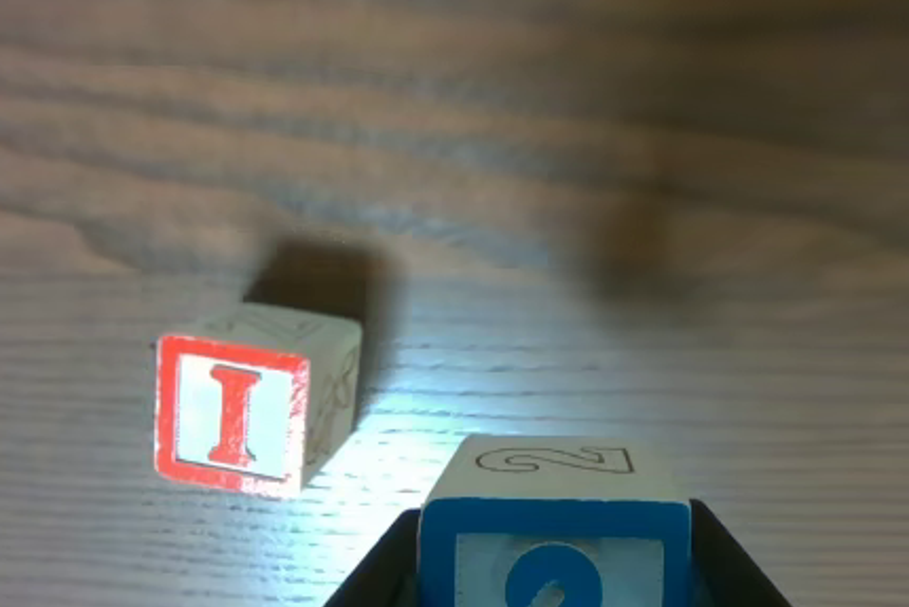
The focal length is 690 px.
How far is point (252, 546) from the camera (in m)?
0.17
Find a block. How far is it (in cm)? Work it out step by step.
Location: (554, 544)
Edges: (419, 564), (690, 564)
Apparent size = 690 - 419 = 271 px
Real size ≈ 3.0 cm
Distance from the camera = focal length · real size / apparent size = 690 · 3.0 / 271 = 7.6 cm
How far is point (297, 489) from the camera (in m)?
0.13
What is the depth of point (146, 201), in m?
0.15
